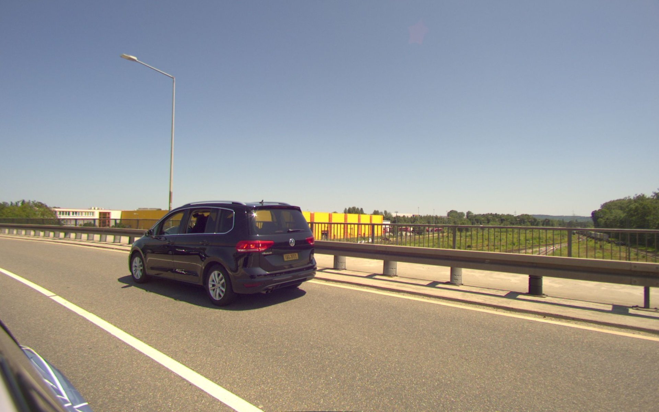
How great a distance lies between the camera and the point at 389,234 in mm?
10041

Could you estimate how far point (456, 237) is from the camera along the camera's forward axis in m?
8.88

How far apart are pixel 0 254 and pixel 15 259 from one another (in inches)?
86.5

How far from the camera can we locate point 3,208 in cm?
6227

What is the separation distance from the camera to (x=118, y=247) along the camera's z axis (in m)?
14.1

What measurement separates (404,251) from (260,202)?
3008 mm

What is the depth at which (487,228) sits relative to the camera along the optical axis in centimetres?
837

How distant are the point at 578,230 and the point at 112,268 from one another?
1128 cm

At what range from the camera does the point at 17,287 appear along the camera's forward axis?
685 cm

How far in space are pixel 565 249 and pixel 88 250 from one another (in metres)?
16.2

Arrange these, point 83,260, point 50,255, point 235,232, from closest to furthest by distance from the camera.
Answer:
point 235,232, point 83,260, point 50,255

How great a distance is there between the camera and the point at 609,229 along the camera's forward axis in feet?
22.6

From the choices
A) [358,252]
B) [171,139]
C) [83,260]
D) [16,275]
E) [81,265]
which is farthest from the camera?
[171,139]

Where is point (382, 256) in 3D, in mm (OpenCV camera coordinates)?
(1166, 1015, 6875)

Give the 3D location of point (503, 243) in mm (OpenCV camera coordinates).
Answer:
(4277, 906, 8180)

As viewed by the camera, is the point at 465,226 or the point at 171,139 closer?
the point at 465,226

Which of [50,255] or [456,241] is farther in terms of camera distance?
[50,255]

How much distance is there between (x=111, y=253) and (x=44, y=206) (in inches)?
2947

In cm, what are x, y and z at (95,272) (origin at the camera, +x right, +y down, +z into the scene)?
(-575, 165, 859)

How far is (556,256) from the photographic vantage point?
17.3 feet

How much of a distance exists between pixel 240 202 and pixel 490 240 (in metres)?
6.12

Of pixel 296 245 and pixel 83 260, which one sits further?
pixel 83 260

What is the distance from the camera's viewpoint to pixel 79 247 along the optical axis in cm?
1486
